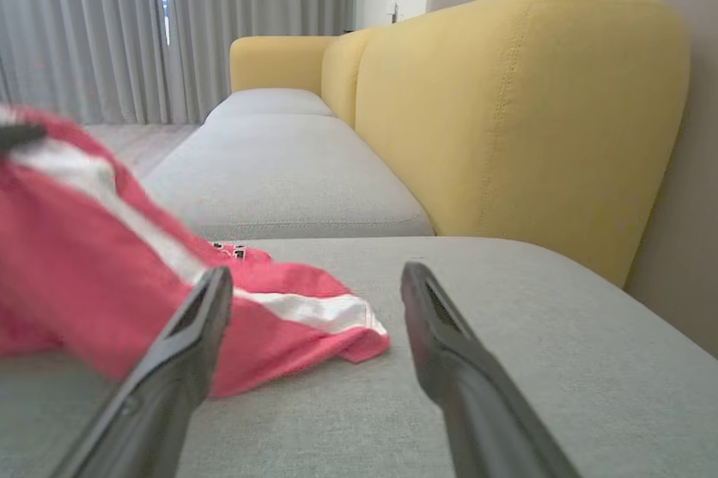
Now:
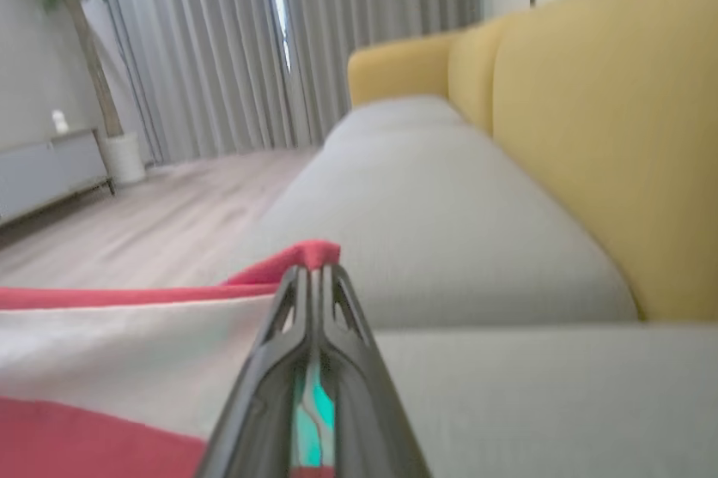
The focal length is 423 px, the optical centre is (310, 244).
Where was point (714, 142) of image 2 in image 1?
[480, 125]
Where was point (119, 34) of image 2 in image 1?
out of view
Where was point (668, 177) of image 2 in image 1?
[456, 149]
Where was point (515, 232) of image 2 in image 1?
[361, 187]
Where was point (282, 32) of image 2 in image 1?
[164, 7]
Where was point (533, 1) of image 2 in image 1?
[394, 21]
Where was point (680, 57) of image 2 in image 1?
[467, 69]
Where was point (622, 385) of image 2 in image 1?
[409, 252]
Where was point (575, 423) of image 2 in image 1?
[380, 265]
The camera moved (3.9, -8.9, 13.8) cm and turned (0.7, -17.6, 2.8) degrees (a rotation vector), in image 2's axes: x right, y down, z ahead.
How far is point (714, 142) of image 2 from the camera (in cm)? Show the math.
Match in image 1: (480, 125)
Lens distortion: too large to triangulate
Depth ≈ 38.3 cm
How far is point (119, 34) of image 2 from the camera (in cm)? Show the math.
Match in image 1: out of view, so can't triangulate
Depth ≈ 363.9 cm
